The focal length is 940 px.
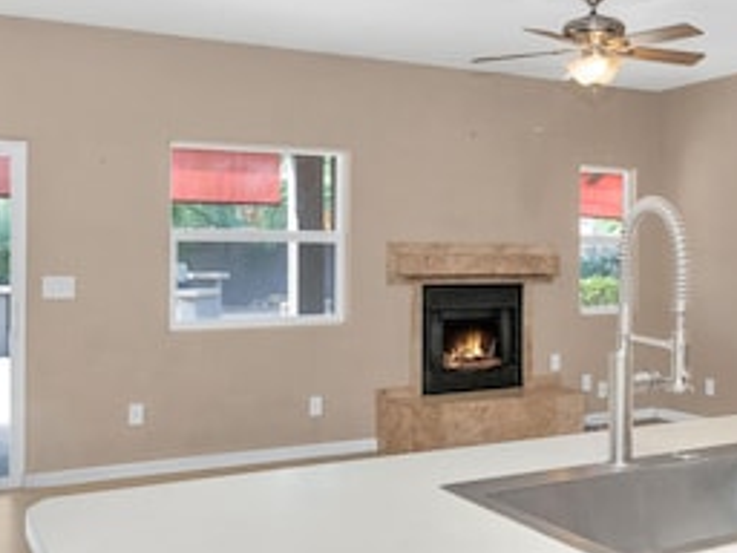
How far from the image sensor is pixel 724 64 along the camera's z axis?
6499mm

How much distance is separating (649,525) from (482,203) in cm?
504

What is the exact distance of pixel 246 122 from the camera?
6058 mm

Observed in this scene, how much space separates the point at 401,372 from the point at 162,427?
1616 mm

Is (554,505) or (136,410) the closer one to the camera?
(554,505)

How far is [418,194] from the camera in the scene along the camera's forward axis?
6.54 meters

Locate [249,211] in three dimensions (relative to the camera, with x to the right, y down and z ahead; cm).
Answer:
(-74, -40, 615)

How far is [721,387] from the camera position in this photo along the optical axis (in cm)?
691

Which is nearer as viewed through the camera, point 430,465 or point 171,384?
point 430,465

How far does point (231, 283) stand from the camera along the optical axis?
239 inches

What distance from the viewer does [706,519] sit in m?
1.90

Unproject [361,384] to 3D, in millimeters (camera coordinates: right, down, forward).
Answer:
(-34, 729, 6296)

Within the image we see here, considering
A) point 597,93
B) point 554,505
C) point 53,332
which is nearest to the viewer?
point 554,505

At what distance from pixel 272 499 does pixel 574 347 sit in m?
5.67

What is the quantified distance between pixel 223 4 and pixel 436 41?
1397 millimetres

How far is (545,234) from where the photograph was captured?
6984mm

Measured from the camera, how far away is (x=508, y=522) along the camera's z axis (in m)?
1.46

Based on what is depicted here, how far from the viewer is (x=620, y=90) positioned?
23.9ft

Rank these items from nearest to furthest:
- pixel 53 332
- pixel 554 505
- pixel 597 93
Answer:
pixel 554 505
pixel 53 332
pixel 597 93

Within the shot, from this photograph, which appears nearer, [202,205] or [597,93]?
[202,205]

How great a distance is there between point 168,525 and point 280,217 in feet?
15.8

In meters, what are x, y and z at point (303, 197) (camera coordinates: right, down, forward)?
(-0.41, -0.51, 6.32)

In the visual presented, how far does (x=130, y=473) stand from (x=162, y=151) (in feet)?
6.29
